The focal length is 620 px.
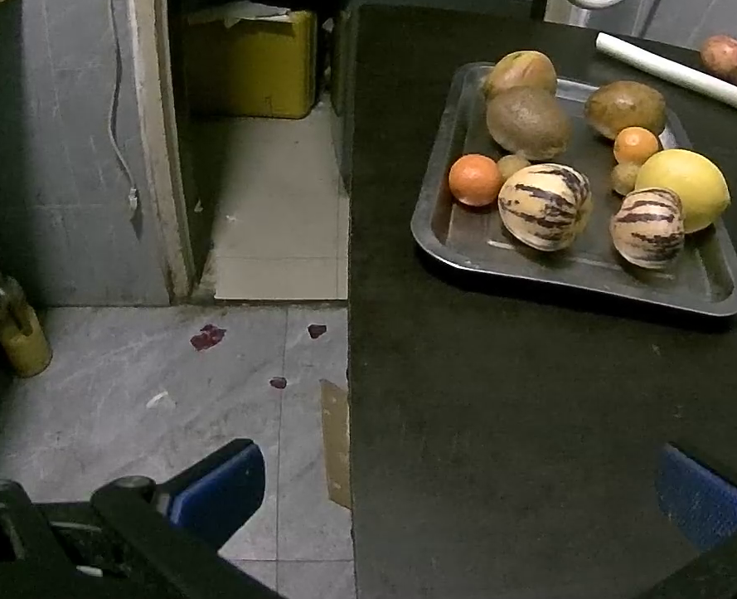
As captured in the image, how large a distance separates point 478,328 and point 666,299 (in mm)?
106

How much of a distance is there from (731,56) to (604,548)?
624 millimetres

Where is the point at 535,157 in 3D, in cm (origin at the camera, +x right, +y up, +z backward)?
(11.5, 9.9, -41.0)

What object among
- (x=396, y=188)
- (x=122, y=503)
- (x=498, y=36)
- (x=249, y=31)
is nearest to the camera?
(x=122, y=503)

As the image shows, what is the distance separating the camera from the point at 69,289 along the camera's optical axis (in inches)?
50.60

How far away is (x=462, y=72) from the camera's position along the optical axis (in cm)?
50.6

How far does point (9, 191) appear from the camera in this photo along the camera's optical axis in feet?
3.57

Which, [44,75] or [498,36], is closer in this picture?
[498,36]

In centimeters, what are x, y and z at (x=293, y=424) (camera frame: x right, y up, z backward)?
(-14.2, -22.9, -112.1)

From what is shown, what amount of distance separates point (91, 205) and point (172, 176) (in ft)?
0.60

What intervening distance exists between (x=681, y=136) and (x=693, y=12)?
1.428 feet

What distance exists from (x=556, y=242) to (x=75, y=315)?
1.25 m

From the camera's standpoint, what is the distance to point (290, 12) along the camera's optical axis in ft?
5.43

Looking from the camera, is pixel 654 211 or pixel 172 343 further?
pixel 172 343

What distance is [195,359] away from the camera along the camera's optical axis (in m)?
1.23

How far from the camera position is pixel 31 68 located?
926 millimetres

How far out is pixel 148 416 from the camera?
112.1 cm

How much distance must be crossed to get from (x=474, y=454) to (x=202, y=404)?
97.7 centimetres

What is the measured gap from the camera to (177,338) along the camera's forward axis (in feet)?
4.14

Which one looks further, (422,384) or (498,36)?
(498,36)

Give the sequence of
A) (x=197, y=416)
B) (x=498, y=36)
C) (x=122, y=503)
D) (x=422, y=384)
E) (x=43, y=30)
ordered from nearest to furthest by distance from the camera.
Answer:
(x=122, y=503) → (x=422, y=384) → (x=498, y=36) → (x=43, y=30) → (x=197, y=416)

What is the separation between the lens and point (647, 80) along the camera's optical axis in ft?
1.90

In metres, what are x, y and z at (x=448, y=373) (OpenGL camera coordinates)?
(0.036, -0.034, -0.280)
